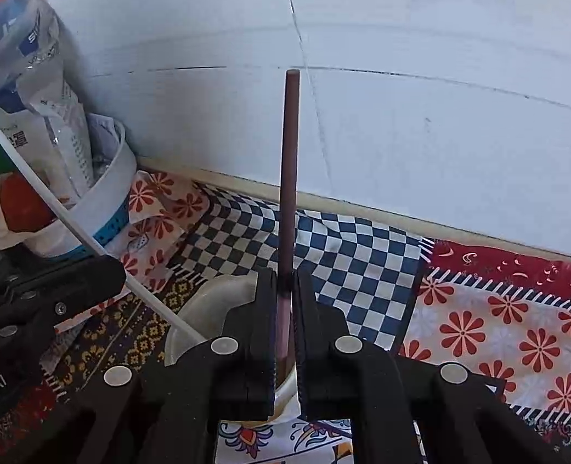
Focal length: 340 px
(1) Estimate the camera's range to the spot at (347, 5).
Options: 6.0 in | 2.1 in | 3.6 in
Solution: 6.0 in
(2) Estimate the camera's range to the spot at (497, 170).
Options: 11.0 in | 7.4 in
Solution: 7.4 in
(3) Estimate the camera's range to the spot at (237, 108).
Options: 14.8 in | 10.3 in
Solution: 10.3 in
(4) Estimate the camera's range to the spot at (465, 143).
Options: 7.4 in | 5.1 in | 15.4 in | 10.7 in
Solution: 7.4 in
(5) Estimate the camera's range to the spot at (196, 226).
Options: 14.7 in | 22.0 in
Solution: 14.7 in
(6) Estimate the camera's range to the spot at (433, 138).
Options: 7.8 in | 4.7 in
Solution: 7.8 in
